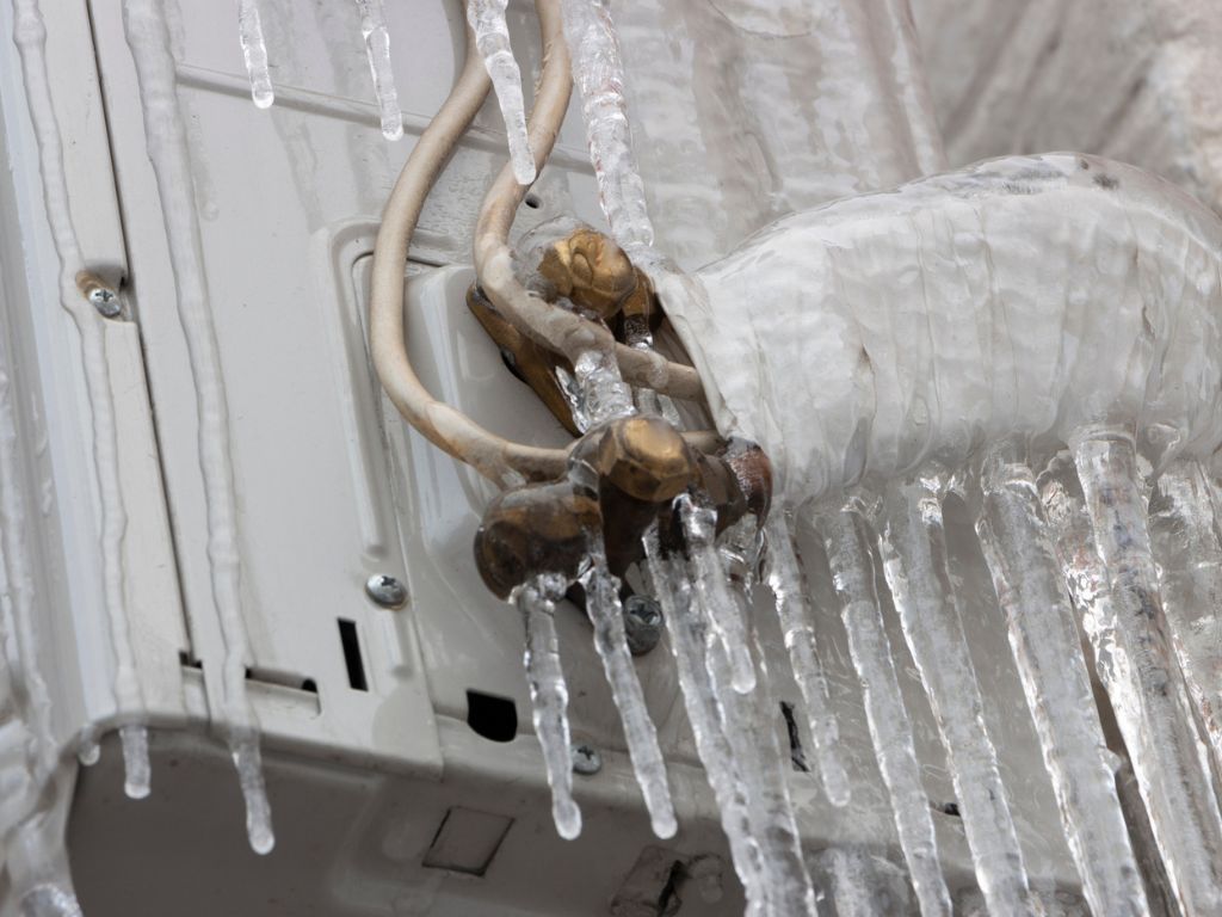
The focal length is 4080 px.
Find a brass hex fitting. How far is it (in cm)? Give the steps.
Position in the image: (535, 535)
Edges: (476, 566), (596, 502)
Span in the image = sqrt((596 - 476)^2 + (566 - 502)^2) = 136 px
Physical span: about 3.6 cm
Depth = focal length * physical span / span in the image = 4080 * 3.6 / 136 = 108.0 cm
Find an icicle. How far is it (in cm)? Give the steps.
Position in the image: (628, 691)
Edges: (592, 549), (667, 835)
Span in the image = sqrt((667 - 592)^2 + (835 - 549)^2) = 296 px
Physical span: about 7.7 cm
Depth = focal length * physical span / span in the image = 4080 * 7.7 / 296 = 106.1 cm
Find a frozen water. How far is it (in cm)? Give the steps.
Position in the image: (550, 696)
Edges: (536, 578), (567, 837)
Span in the image = sqrt((567 - 536)^2 + (837 - 578)^2) = 261 px
Physical span: about 6.9 cm
Depth = focal length * physical span / span in the image = 4080 * 6.9 / 261 = 107.9 cm
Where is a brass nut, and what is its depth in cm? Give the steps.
Position in the image: (646, 459)
Edges: (602, 439), (692, 478)
Span in the image = sqrt((692 - 602)^2 + (478 - 439)^2) = 98 px
Physical span: about 2.6 cm
Depth = focal length * physical span / span in the image = 4080 * 2.6 / 98 = 108.2 cm
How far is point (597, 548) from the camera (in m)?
1.08
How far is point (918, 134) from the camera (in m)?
1.37
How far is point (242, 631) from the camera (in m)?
1.08
